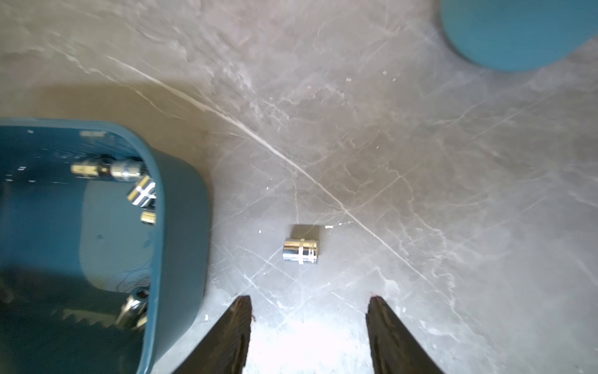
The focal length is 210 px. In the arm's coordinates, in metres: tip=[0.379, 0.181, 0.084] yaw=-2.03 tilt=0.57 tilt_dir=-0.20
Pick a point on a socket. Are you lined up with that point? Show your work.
Socket: at (300, 250)
Going straight down, the gripper lands at: (319, 263)
Gap right in the image ≈ -0.014 m
Gap up in the image ≈ 0.010 m
Image right, in the arm's axes = (cos(yaw), sin(yaw)) = (cos(-2.03), sin(-2.03)) = (-0.443, -0.896)
Image up, in the arm's axes = (-sin(yaw), cos(yaw)) = (0.896, -0.443)
Move = gap right × image right + gap up × image up = -0.014 × (-0.443, -0.896) + 0.010 × (0.896, -0.443) = (0.015, 0.008) m
Goal = tip + move = (0.379, 0.181) + (0.015, 0.008) = (0.394, 0.189) m
Distance to move = √(0.015² + 0.008²) = 0.017 m
Lined up (within 0.02 m)? 0.017 < 0.02, so yes
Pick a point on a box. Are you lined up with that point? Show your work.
Box: at (182, 211)
Going straight down, the gripper lands at: (319, 263)
Gap right in the image ≈ -0.085 m
Gap up in the image ≈ 0.039 m
Image right, in the arm's axes = (cos(yaw), sin(yaw)) = (cos(-2.03), sin(-2.03)) = (-0.443, -0.896)
Image up, in the arm's axes = (-sin(yaw), cos(yaw)) = (0.896, -0.443)
Move = gap right × image right + gap up × image up = -0.085 × (-0.443, -0.896) + 0.039 × (0.896, -0.443) = (0.073, 0.059) m
Goal = tip + move = (0.379, 0.181) + (0.073, 0.059) = (0.452, 0.240) m
Distance to move = √(0.073² + 0.059²) = 0.094 m
Lined up (within 0.02 m)? 0.094 ≥ 0.02, so no
